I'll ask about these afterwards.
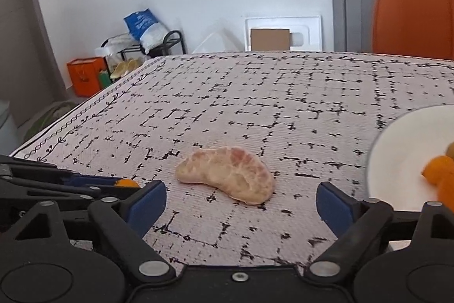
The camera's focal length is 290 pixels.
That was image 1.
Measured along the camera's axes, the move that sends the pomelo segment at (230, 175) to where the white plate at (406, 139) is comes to 5.6 inches right, 1.2 inches up and 0.9 inches back.
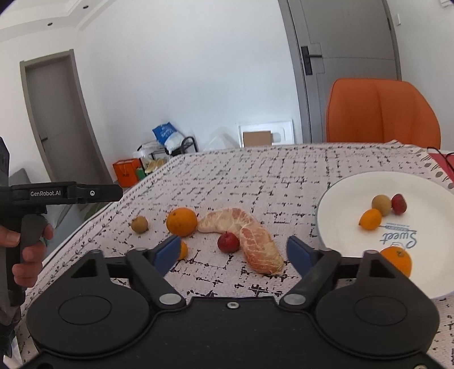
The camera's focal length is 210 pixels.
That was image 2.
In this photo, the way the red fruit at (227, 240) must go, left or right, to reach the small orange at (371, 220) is right.
